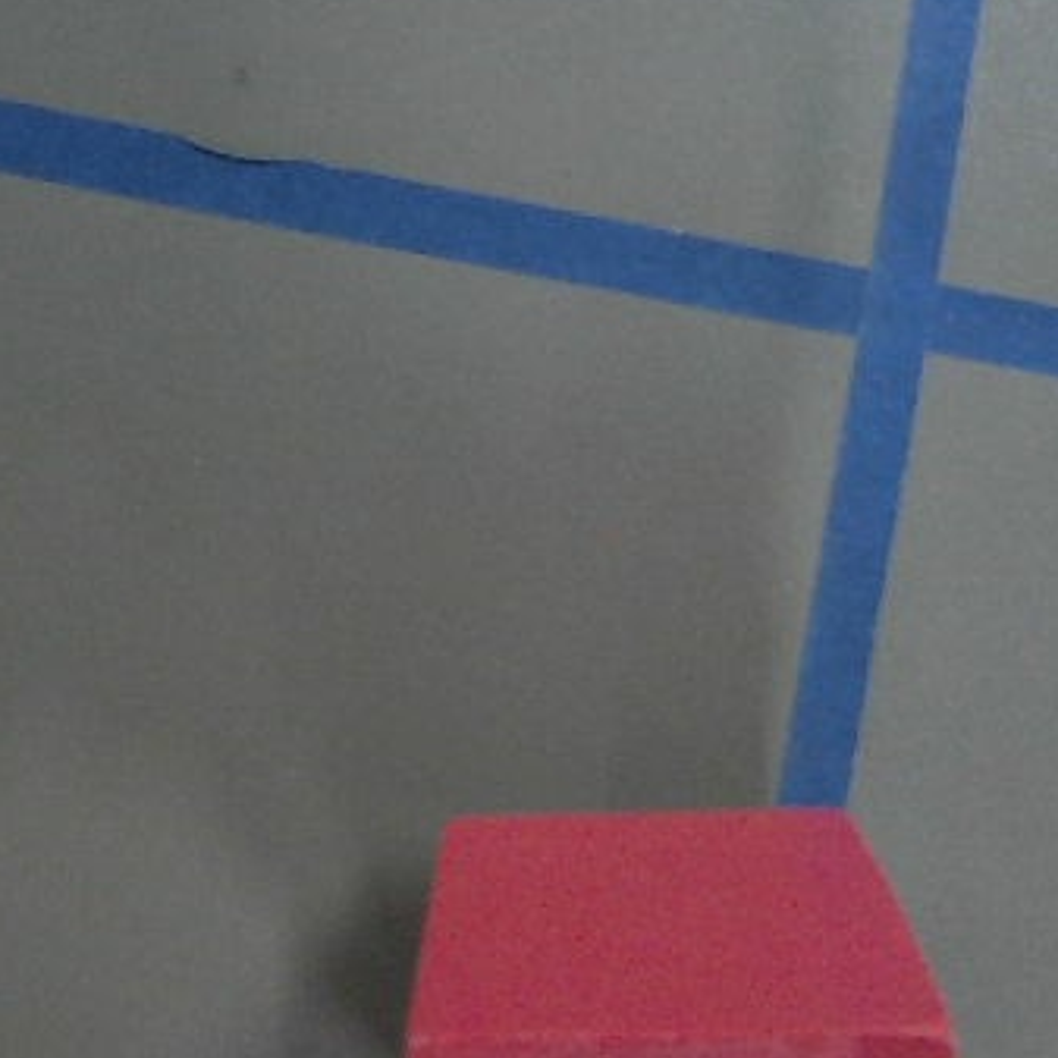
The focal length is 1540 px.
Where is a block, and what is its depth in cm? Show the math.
Position in the image: (714, 968)
Edges: (419, 971), (930, 971)
Size in the image = 930 - 419 = 511 px
Real size ≈ 5.2 cm
Depth = focal length · real size / size in the image = 1540 · 5.2 / 511 = 15.7 cm
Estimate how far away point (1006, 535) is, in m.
0.221
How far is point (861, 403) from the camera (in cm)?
22.0
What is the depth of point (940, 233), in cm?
22.2
